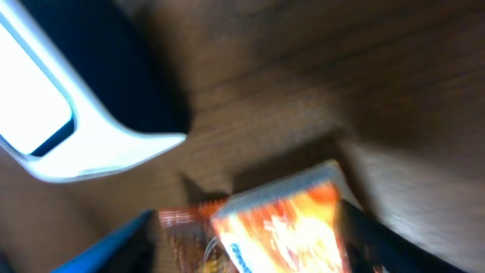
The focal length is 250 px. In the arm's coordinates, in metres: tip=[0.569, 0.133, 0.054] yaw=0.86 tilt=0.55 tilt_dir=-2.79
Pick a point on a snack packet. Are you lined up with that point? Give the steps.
Snack packet: pixel (273, 223)
Where the gripper would land: (265, 200)
Error right in the image ~ 0.004 m
Error up in the image ~ -0.010 m
Image right, in the arm's axes = (cos(yaw), sin(yaw)) = (cos(0.86), sin(0.86)) = (0.652, 0.758)
Image up, in the arm's axes = (-sin(yaw), cos(yaw)) = (-0.758, 0.652)
Move = error right * image right + error up * image up = 0.004 * (0.652, 0.758) + (-0.010) * (-0.758, 0.652) = (0.010, -0.003) m
New position = tip + move = (0.569, 0.133) + (0.010, -0.003) = (0.579, 0.130) m
Distance to move = sqrt(0.010**2 + (-0.003)**2) = 0.010 m
Lined up (within 0.02 m)? 0.010 < 0.02, so yes
